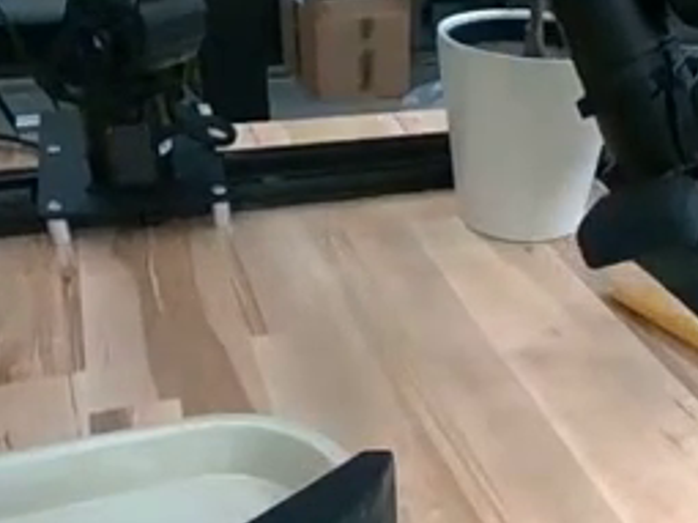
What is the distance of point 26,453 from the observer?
0.415 metres

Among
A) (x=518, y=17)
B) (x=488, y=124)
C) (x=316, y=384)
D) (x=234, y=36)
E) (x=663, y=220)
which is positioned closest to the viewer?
(x=663, y=220)

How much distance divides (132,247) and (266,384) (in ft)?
0.615

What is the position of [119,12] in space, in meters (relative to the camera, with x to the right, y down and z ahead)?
(-0.134, -0.150, 0.592)

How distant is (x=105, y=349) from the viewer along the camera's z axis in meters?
0.528

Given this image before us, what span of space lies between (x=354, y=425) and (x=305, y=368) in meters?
0.059

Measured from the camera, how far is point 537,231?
0.634m

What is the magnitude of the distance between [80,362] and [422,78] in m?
3.217

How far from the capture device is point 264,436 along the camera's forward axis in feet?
1.391

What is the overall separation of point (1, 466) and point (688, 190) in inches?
13.26

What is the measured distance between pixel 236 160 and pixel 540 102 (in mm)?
257

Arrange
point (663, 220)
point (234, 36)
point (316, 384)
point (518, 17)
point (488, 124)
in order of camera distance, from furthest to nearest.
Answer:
point (234, 36)
point (518, 17)
point (488, 124)
point (316, 384)
point (663, 220)

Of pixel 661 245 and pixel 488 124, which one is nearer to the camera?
pixel 661 245

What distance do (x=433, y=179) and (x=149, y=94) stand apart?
21.8cm

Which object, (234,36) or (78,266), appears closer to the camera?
(78,266)

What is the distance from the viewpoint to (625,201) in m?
0.438

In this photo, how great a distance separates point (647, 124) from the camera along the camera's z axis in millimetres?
439

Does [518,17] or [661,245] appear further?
[518,17]

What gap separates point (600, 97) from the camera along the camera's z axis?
1.471 ft

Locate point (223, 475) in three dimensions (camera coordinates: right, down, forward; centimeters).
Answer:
(-5.6, 9.9, 42.5)

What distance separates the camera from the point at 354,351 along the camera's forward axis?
518 millimetres

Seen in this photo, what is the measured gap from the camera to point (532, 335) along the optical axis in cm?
53.0

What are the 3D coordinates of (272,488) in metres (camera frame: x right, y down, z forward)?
(-0.033, 0.104, 0.415)
